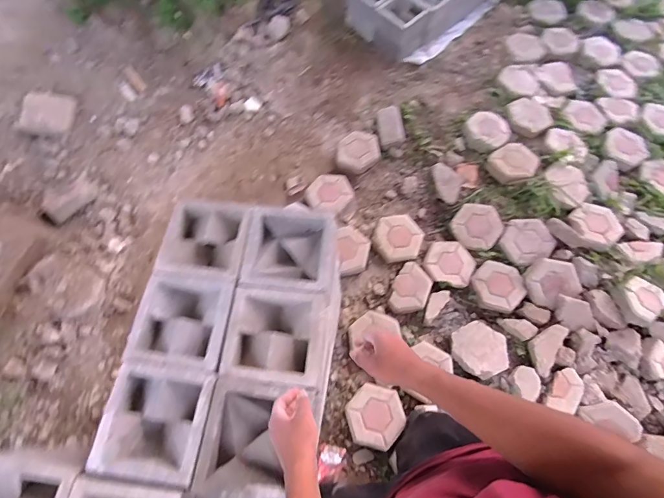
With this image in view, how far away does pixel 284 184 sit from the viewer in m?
1.796

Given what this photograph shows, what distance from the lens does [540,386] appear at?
136.5cm

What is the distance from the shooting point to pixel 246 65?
201.4cm

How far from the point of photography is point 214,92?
6.512 ft

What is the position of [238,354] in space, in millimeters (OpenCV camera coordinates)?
(-204, 230, 808)

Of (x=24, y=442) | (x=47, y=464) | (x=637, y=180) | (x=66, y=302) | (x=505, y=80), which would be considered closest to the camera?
(x=47, y=464)

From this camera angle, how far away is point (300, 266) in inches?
35.00

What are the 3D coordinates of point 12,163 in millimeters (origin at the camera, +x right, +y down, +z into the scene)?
(-1474, -393, 1713)

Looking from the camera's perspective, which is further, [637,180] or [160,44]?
[160,44]

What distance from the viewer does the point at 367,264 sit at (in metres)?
1.554

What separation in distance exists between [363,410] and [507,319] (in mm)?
667

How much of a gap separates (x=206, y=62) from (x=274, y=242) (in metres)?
1.658

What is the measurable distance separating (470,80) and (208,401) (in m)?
1.860

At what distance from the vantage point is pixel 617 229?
156.4cm

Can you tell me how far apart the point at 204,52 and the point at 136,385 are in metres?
1.903

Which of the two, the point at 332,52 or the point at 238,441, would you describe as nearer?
the point at 238,441

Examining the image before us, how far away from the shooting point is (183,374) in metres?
0.763

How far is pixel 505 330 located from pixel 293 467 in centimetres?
122.7

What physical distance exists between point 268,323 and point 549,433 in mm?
586

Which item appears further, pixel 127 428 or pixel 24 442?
pixel 24 442

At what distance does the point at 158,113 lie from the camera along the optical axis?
1.953 meters

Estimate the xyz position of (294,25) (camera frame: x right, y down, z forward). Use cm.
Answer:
(-20.8, -122.7, 203.7)

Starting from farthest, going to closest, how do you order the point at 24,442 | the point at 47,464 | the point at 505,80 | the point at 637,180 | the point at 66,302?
the point at 505,80 > the point at 637,180 > the point at 66,302 > the point at 24,442 > the point at 47,464
